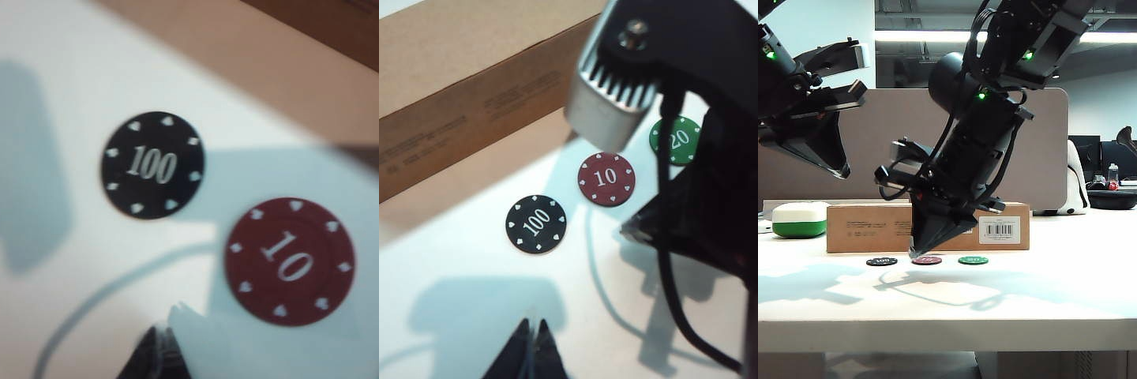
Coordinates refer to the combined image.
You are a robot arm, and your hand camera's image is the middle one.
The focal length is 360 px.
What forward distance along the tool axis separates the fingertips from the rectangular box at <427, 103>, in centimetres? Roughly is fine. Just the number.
12
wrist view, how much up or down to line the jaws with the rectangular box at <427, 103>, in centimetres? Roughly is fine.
3 up
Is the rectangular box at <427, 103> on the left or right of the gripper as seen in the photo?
left
